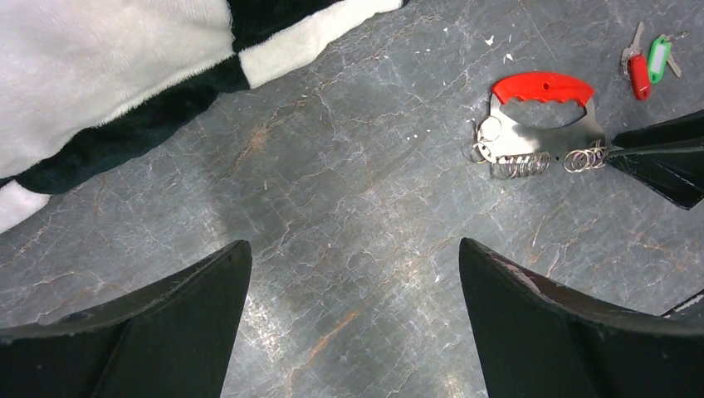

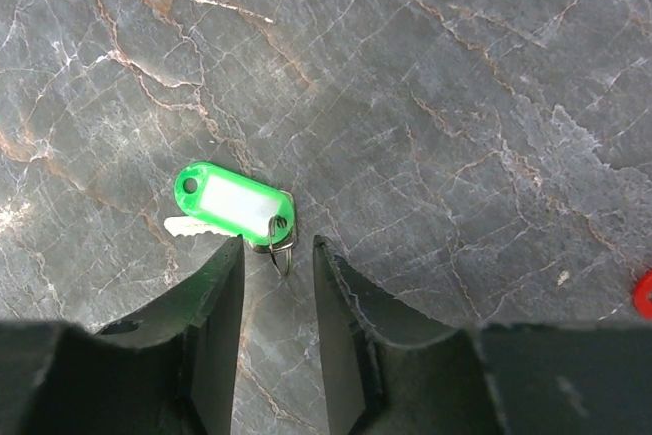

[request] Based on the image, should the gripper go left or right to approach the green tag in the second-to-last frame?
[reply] Right.
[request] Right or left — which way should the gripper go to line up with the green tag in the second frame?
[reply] Left.
